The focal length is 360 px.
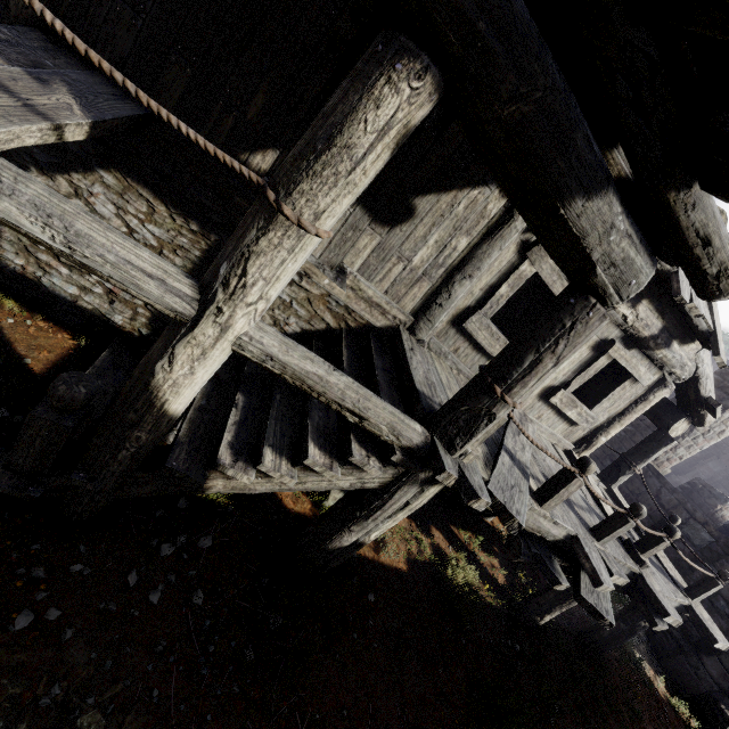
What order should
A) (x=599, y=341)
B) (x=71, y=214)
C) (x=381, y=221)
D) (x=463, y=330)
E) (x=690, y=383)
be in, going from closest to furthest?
(x=71, y=214)
(x=381, y=221)
(x=463, y=330)
(x=599, y=341)
(x=690, y=383)

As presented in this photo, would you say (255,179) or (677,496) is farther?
(677,496)

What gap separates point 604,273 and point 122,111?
4.09 metres

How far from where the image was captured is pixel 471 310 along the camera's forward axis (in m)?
5.34

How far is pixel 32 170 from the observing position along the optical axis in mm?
3652

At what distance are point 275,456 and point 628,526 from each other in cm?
481

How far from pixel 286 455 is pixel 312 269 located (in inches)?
92.2

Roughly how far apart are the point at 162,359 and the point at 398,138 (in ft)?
6.72

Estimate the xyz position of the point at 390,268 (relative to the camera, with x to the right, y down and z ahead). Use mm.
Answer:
(333, -1251, 4738)

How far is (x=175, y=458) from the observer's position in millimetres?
3041

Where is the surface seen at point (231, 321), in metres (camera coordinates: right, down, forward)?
(-0.87, -0.28, 2.40)

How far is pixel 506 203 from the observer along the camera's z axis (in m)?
4.54

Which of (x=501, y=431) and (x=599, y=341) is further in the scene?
(x=599, y=341)

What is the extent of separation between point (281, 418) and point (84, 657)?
90.6 inches

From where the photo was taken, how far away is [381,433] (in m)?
3.18

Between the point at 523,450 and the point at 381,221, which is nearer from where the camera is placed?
the point at 381,221

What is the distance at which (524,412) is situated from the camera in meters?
6.46

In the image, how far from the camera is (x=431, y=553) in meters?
6.30

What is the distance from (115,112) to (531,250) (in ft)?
15.5

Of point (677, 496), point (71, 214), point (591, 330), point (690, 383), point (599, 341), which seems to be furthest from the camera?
point (677, 496)

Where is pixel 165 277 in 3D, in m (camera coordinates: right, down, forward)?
(-1.24, -0.54, 2.27)

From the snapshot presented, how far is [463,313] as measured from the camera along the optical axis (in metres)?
5.36

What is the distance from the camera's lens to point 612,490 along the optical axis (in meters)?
8.38
